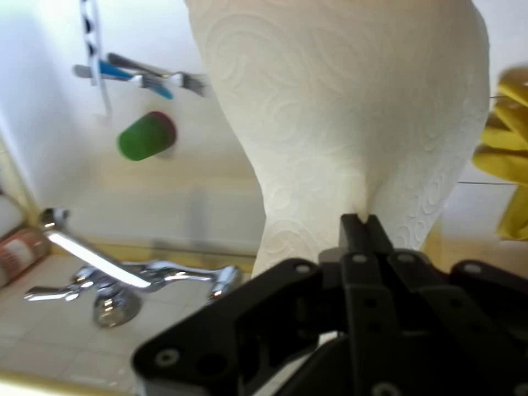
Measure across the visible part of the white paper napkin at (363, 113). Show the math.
Physical size ≈ 11.0 cm
Edges: (236, 135), (489, 92)
Size in the image = √((489 − 236)² + (135 − 92)²) = 257 px
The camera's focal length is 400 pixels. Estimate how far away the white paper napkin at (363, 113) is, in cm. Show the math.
Distance = focal length × physical size ÷ size in the image = 400 × 11.0 ÷ 257 = 17.1 cm
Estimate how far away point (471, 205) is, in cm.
52.4
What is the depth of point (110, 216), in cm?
80.9
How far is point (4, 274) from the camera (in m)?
0.68
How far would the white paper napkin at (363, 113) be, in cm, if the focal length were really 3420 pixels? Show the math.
Distance = focal length × physical size ÷ size in the image = 3420 × 11.0 ÷ 257 = 146.4 cm
